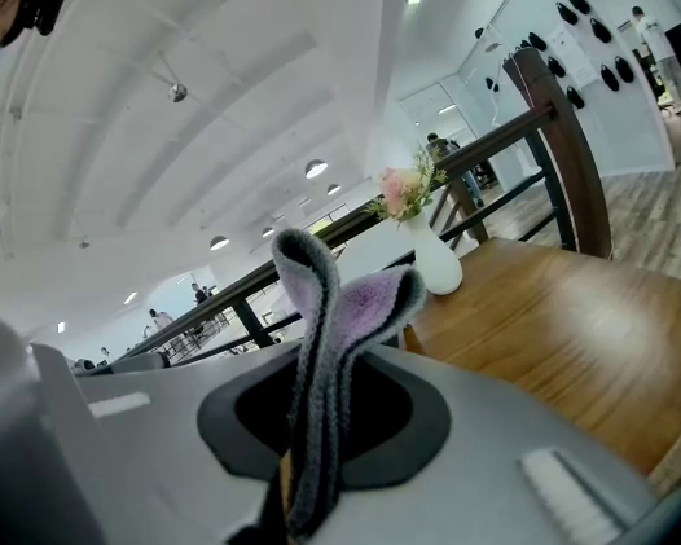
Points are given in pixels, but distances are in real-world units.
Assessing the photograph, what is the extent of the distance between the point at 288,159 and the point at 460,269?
5.694m

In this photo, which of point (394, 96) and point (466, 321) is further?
point (394, 96)

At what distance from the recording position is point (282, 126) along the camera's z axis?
11.724 ft

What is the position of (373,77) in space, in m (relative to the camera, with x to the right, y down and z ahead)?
(0.411, -2.190, 1.584)

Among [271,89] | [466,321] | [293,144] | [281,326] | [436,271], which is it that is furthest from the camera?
[293,144]

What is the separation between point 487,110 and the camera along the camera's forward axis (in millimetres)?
2376

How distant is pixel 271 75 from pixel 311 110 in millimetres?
1437

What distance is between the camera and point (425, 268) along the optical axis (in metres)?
0.457

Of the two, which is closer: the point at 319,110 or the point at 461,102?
the point at 461,102

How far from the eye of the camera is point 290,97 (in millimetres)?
2905

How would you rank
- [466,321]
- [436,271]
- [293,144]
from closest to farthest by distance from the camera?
[466,321] < [436,271] < [293,144]

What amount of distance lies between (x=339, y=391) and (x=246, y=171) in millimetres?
5658

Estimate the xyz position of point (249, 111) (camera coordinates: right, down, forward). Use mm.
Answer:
(-1712, -2985, 2746)

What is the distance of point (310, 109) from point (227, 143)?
1.977 metres

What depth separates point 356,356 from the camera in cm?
8.5

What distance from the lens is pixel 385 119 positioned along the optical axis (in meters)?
2.769

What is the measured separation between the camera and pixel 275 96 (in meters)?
2.698

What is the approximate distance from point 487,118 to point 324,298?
181.56 inches

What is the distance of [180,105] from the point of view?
180.8 cm

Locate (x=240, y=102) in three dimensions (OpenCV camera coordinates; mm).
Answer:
(-1758, -2940, 2444)

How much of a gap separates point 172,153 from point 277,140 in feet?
7.792

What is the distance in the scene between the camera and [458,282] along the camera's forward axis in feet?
1.444

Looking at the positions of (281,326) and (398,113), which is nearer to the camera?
(281,326)
